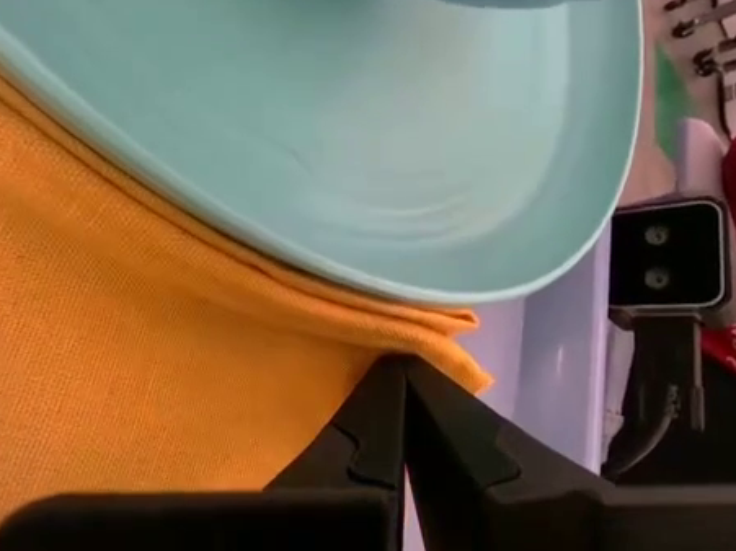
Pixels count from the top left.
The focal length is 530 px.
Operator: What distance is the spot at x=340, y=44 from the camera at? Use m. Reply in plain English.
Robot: The camera is separated from the spot at x=340, y=44 by 0.141m.
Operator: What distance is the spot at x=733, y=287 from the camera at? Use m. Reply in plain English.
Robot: The camera is separated from the spot at x=733, y=287 by 0.215m.
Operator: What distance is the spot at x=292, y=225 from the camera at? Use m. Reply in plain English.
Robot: The camera is separated from the spot at x=292, y=225 by 0.119m.
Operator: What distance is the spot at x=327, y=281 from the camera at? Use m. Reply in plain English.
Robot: The camera is separated from the spot at x=327, y=281 by 0.107m.
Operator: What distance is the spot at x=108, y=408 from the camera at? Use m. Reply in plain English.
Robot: The camera is separated from the spot at x=108, y=408 by 0.094m.
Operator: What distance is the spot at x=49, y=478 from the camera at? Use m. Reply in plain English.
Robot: The camera is separated from the spot at x=49, y=478 by 0.086m.
